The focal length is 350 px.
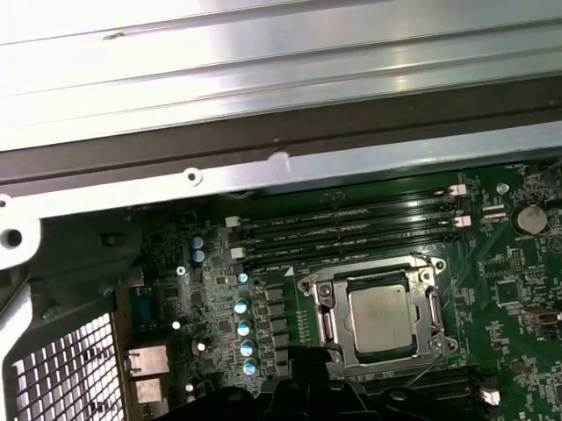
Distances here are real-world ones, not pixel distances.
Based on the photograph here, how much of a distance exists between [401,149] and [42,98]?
280 millimetres

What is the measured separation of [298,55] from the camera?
0.859ft

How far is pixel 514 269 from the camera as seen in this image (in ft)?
0.785

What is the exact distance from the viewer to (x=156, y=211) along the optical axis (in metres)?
0.236

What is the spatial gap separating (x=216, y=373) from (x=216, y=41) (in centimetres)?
24.0

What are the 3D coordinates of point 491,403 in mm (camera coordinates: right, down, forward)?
(136, 121, 221)

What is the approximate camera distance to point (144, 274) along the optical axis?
0.216 m

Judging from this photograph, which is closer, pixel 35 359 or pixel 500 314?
pixel 35 359

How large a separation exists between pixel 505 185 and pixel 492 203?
0.015 m

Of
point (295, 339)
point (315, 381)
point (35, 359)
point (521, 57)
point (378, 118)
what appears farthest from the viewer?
point (521, 57)

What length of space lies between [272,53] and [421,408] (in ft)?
0.806

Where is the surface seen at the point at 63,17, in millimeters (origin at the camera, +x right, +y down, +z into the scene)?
(-160, -146, 254)

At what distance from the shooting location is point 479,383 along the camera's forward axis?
0.743ft

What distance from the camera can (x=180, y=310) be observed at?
0.237 m

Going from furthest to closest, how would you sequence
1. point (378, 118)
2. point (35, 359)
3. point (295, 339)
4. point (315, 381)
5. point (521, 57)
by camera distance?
point (521, 57) → point (295, 339) → point (35, 359) → point (315, 381) → point (378, 118)

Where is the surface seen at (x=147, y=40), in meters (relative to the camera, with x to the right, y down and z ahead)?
(-0.099, -0.132, 0.260)

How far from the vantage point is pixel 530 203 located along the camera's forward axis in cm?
23.4

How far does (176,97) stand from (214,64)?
38mm

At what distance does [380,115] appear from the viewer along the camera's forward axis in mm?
90

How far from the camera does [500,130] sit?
0.091m

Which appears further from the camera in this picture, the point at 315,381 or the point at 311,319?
the point at 311,319

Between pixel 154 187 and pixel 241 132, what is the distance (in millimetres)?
27

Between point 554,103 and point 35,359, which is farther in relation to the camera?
point 35,359
